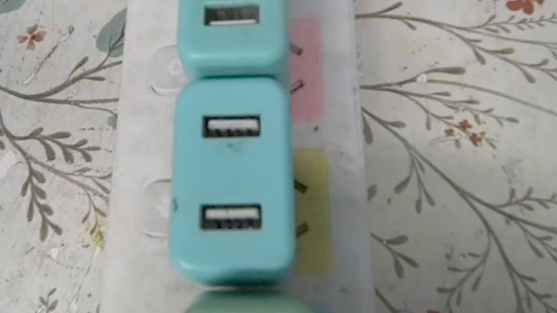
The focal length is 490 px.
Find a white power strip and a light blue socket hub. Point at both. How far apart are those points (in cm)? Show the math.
White power strip: pixel (148, 294), depth ~ 13.7 cm
Light blue socket hub: pixel (234, 174), depth ~ 10.1 cm
Gap across the image ~ 4.5 cm
Depth gap = 13.7 - 10.1 = 3.6 cm
Straight-line distance = sqrt(gap across the image**2 + depth gap**2) = sqrt(4.5**2 + 3.6**2) = 5.8 cm
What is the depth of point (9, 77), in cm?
19.6
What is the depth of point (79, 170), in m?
0.182
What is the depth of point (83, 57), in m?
0.196
